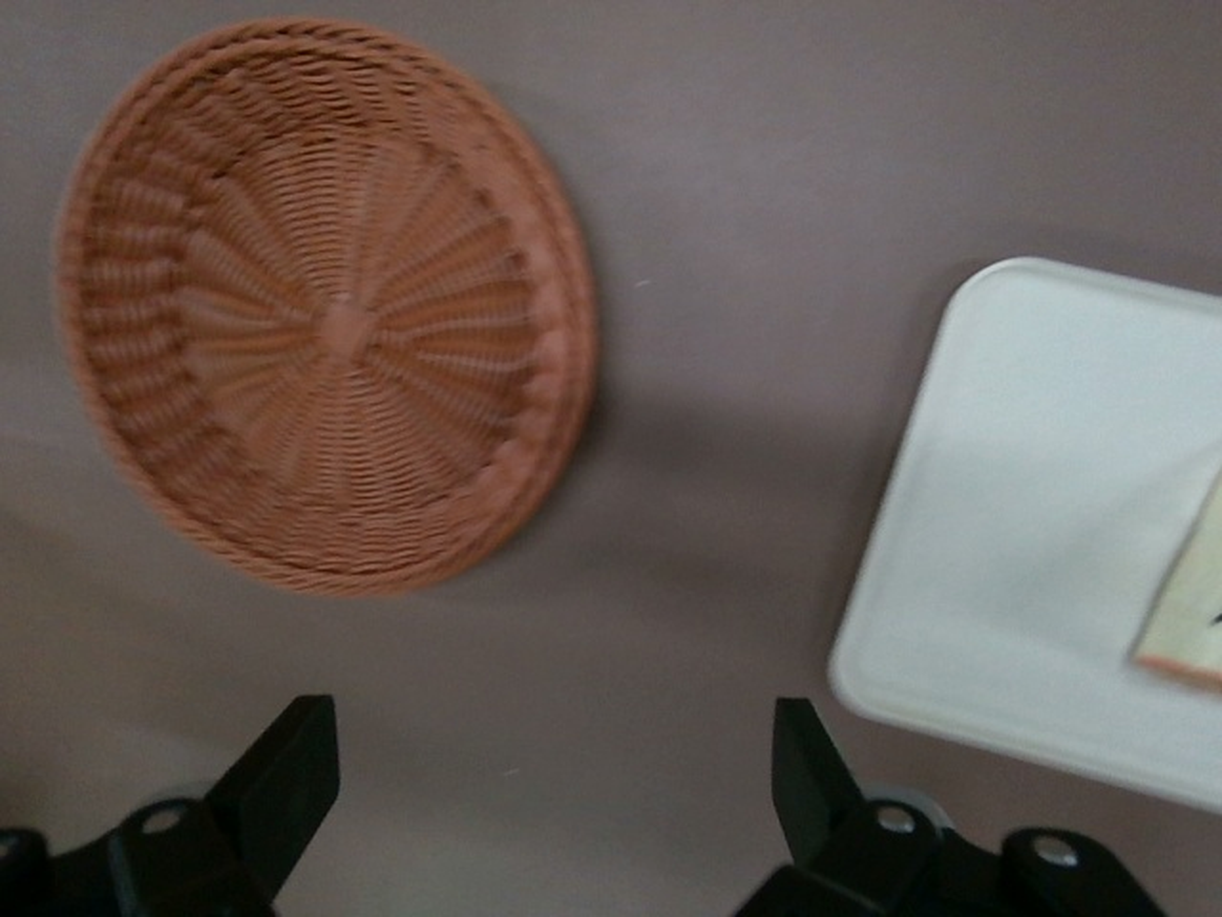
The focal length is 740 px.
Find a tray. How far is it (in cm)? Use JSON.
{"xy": [1032, 537], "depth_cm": 40.4}
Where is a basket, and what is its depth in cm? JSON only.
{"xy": [323, 308], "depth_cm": 42.1}
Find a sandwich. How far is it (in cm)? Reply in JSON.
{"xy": [1188, 621], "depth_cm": 40.4}
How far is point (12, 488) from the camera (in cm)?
49.5
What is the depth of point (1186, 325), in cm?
36.8
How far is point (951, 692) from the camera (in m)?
0.432
